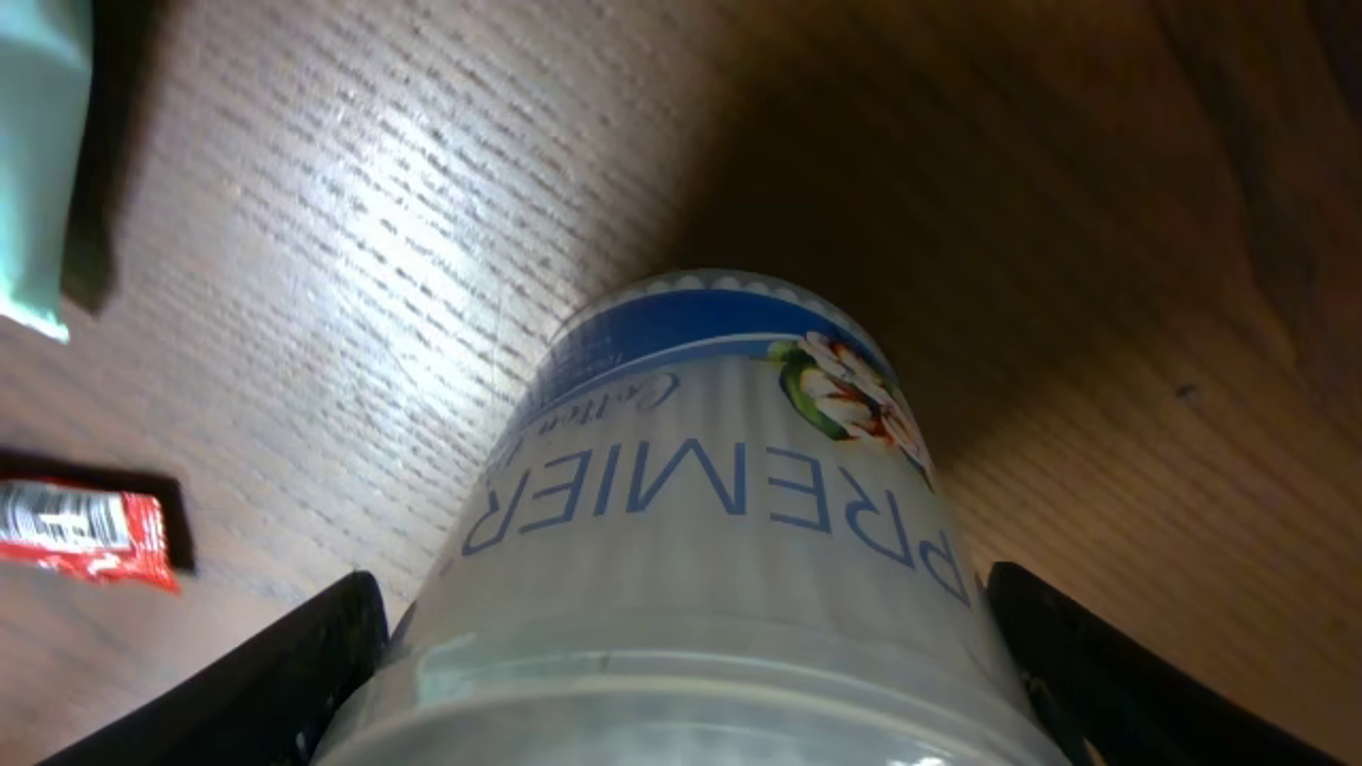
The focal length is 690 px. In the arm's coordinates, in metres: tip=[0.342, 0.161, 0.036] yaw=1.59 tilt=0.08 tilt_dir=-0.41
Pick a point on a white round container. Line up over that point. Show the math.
White round container: at (703, 530)
Going straight down, the gripper lands at: (683, 437)
Offset right in the picture ≈ 0.003 m
Offset up in the picture ≈ 0.034 m (as if seen from straight overhead; perspective puts the point's pixel below the landing spot)
Picture right, in the arm's axes = (cos(yaw), sin(yaw)) = (cos(1.59), sin(1.59)) = (-0.019, 1.000)
Picture up, in the arm's axes = (-sin(yaw), cos(yaw)) = (-1.000, -0.019)
Move = offset right × picture right + offset up × picture up = 0.003 × (-0.019, 1.000) + 0.034 × (-1.000, -0.019) = (-0.034, 0.002) m
New position = tip + move = (0.342, 0.161) + (-0.034, 0.002) = (0.308, 0.163) m
Length of the move = √((-0.034)² + 0.002²) = 0.034 m
Lined up before the move (within 0.02 m)? 0.034 ≥ 0.02, so no
